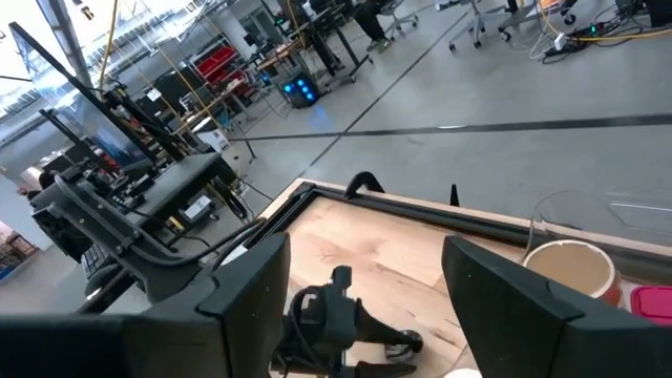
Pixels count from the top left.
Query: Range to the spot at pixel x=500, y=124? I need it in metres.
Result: 2.24
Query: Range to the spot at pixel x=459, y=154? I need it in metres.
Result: 2.24
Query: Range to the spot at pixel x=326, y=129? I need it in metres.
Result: 3.99
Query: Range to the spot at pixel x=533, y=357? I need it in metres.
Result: 0.06
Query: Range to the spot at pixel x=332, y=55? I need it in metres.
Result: 4.94
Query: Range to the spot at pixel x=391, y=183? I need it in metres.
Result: 2.41
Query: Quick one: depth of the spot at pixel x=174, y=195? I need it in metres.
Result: 1.13
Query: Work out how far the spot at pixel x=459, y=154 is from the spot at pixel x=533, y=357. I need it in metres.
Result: 2.32
